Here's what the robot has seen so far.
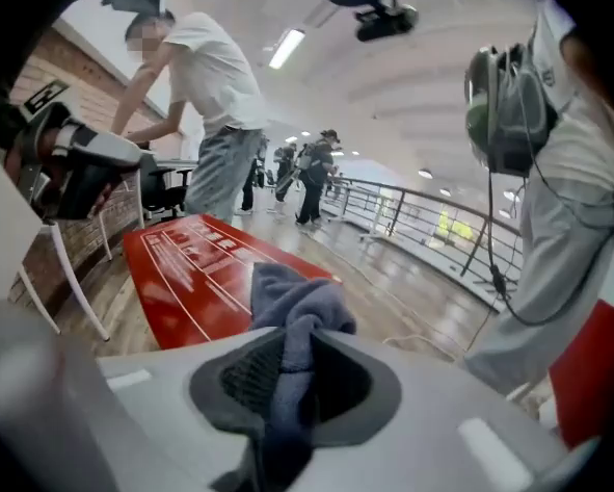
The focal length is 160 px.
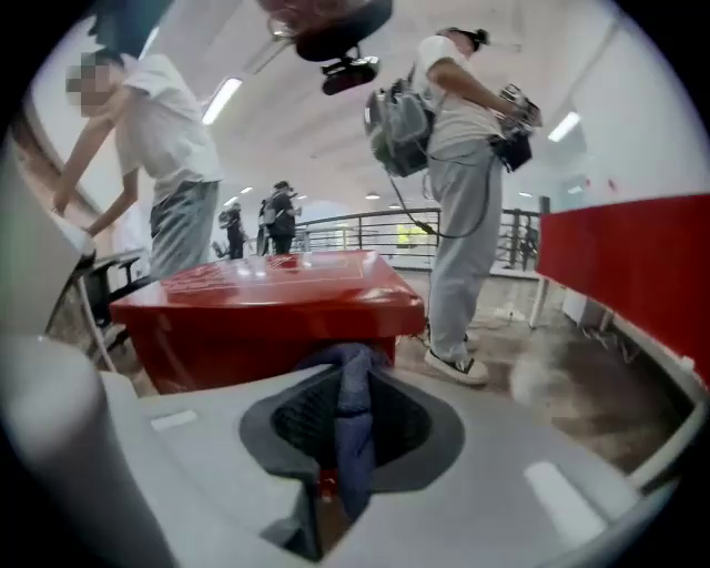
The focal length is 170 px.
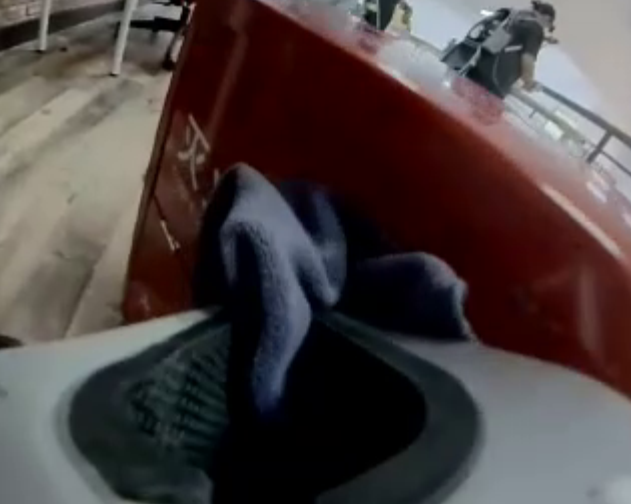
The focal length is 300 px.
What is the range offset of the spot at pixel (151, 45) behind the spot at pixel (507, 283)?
113 cm.
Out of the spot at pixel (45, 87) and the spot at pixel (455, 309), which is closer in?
the spot at pixel (455, 309)
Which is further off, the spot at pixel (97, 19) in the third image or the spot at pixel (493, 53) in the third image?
The spot at pixel (493, 53) in the third image.
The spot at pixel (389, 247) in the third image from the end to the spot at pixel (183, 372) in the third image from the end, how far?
Around 278 cm, point to point.
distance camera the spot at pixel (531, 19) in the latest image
I'd say 157 cm.
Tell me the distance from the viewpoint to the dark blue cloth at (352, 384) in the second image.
The dark blue cloth at (352, 384) in the second image sits about 9 cm away.
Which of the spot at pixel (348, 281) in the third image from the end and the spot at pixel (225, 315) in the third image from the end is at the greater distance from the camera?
The more distant is the spot at pixel (348, 281) in the third image from the end.
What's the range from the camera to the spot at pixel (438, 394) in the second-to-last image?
Depth: 6 cm.
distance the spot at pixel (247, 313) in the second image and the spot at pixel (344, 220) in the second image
Best guess: 337 cm.
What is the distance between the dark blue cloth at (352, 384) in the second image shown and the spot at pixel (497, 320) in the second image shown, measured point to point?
Approximately 138 cm.
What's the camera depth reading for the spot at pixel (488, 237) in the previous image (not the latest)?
Somewhere near 42 cm.
